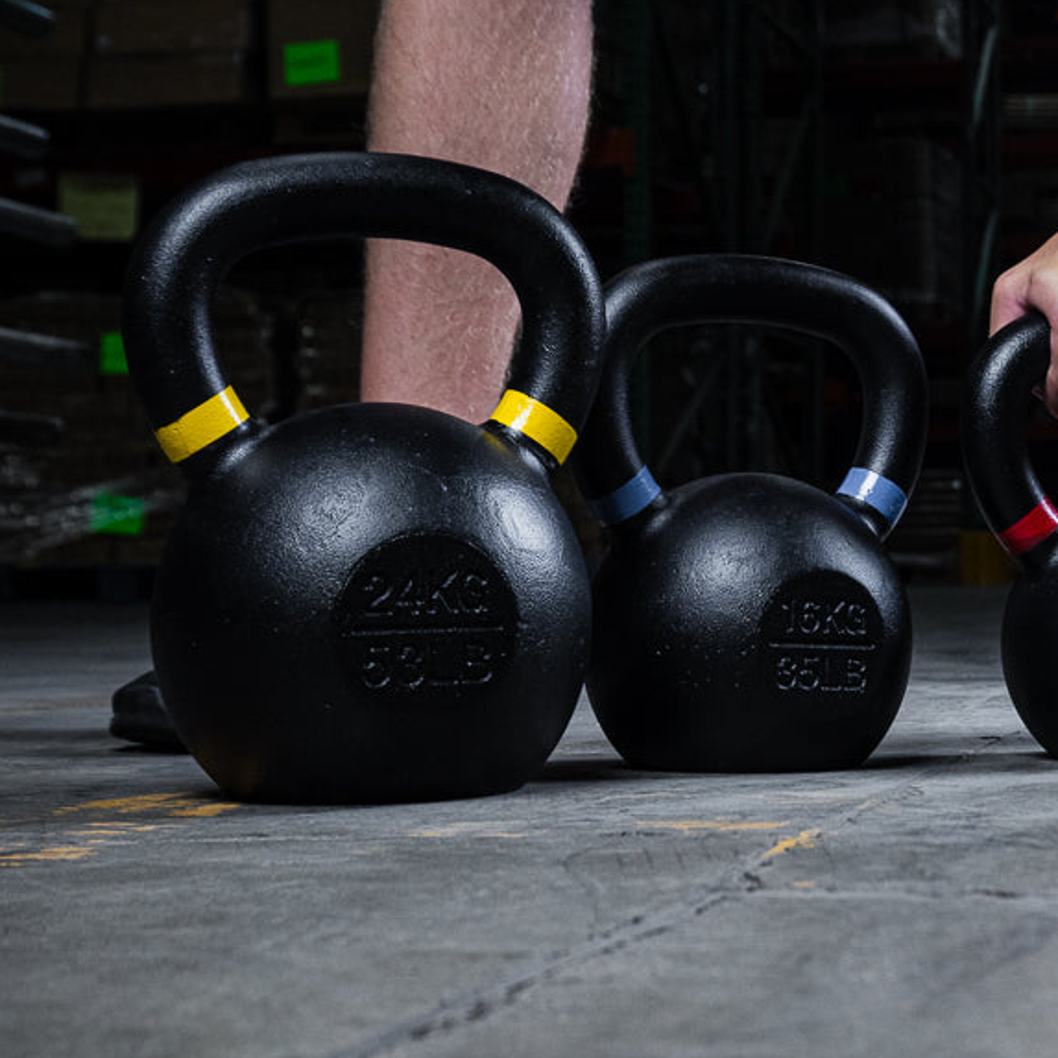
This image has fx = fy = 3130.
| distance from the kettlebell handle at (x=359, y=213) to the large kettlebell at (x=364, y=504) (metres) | 0.14 |
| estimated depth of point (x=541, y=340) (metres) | 1.39 |
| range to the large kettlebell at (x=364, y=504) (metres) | 1.31 |
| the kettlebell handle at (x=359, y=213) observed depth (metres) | 1.36 |
